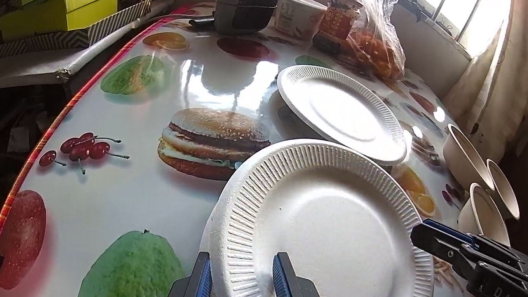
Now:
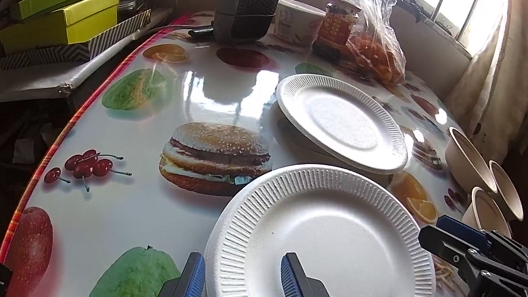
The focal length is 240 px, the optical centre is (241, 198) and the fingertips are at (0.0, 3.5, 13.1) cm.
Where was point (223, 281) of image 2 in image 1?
[231, 261]
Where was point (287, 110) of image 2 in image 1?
[288, 99]
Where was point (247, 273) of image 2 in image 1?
[255, 252]
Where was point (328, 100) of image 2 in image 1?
[329, 91]
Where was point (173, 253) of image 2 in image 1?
[170, 237]
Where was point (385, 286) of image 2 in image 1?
[388, 273]
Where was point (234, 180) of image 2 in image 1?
[234, 165]
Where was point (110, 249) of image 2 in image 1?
[105, 233]
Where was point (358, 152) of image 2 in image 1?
[358, 143]
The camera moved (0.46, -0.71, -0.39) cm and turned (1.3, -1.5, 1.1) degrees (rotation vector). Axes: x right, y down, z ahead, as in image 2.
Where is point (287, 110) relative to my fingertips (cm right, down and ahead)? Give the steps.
Same point in image 1: (288, 99)
Lens distortion: small
Without the rotation = (288, 99) rotated by (-1.3, 1.5, -1.1) degrees = (292, 104)
Shift in y = 104 - 110 = -6 px, too small to triangulate
Depth ≈ 22.4 cm
Right of the camera ≈ 4.6 cm
Down from the camera ≈ -8.8 cm
From the fingertips = (right, down, depth) - fingertips = (4.6, -8.8, 22.4) - (0.0, 3.5, 13.1) = (4.6, -12.3, 9.3) cm
Is that point where the fingertips would close? no
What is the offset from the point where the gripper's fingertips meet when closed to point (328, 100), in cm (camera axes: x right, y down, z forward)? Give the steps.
Same point in image 1: (329, 91)
Lens distortion: too large to triangulate
Depth ≈ 27.5 cm
Right of the camera ≈ 11.3 cm
Down from the camera ≈ -12.7 cm
From the fingertips = (right, down, depth) - fingertips = (11.3, -12.7, 27.5) - (0.0, 3.5, 13.1) = (11.3, -16.2, 14.4) cm
Is that point where the fingertips would close? no
